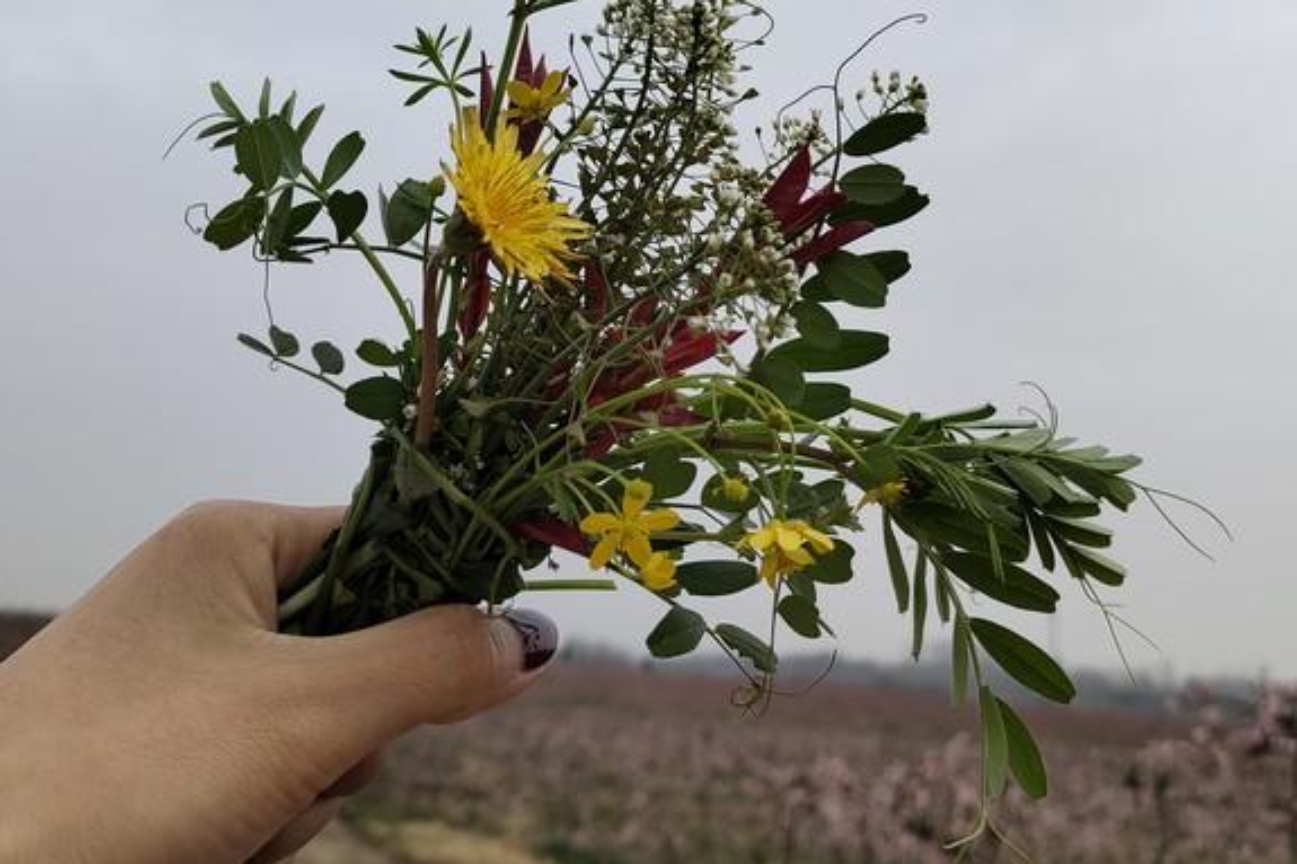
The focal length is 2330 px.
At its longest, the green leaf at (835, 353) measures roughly 3.1 centimetres.
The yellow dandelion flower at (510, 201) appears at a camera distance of 57.9 centimetres.
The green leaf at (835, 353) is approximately 0.9 centimetres in width.
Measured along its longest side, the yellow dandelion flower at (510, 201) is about 4.5 centimetres.
